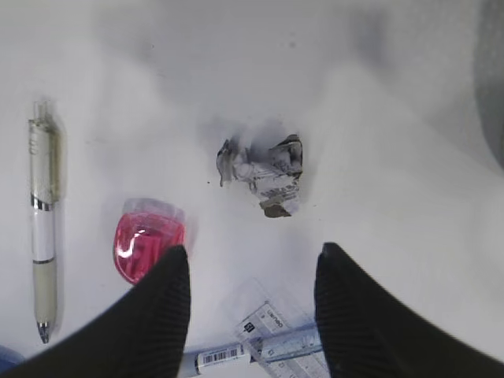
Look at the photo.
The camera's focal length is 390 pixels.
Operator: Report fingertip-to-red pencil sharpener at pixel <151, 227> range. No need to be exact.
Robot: Distance is 115 millimetres.
